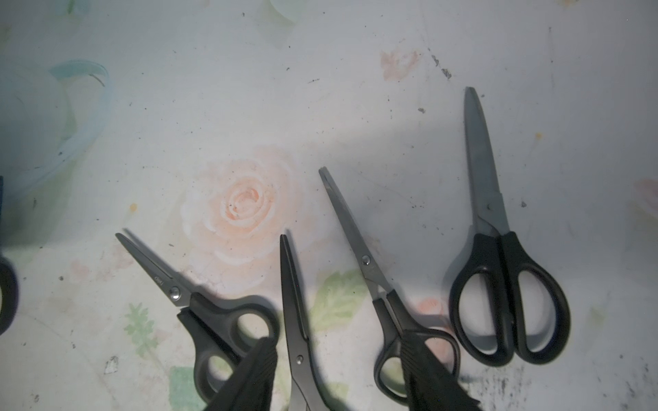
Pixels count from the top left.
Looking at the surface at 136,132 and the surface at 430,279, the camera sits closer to the surface at 430,279.
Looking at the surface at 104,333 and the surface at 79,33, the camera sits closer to the surface at 104,333.
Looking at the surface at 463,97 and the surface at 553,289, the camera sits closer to the surface at 553,289.
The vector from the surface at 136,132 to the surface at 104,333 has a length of 14.5 cm.
